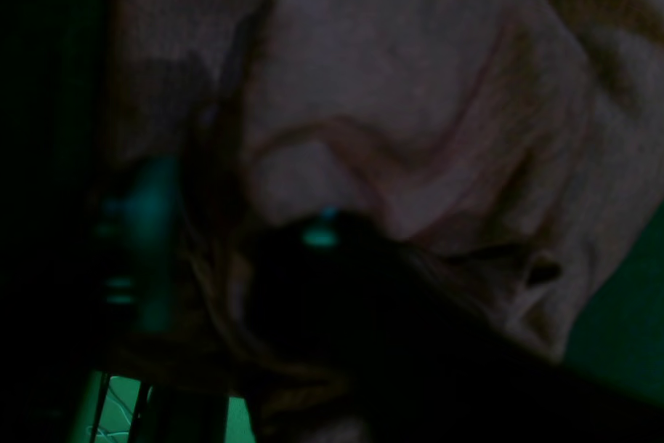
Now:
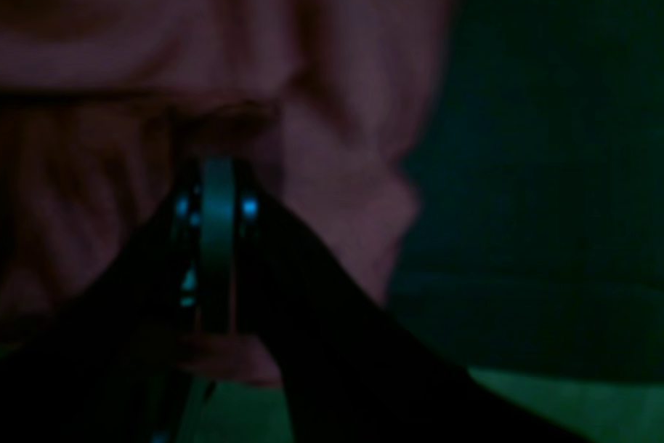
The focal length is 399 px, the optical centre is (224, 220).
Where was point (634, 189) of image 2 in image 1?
[662, 349]
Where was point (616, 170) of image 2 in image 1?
[655, 335]
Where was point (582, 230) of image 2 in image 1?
[615, 372]
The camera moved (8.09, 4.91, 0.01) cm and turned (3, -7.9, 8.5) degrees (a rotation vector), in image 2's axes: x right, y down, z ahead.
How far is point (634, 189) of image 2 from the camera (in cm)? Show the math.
Same point in image 1: (662, 349)
Lens distortion: too large to triangulate
Estimated depth: about 15.2 cm
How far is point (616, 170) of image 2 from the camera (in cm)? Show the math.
Same point in image 1: (655, 335)
Lens distortion: too large to triangulate
Estimated depth: about 15.0 cm
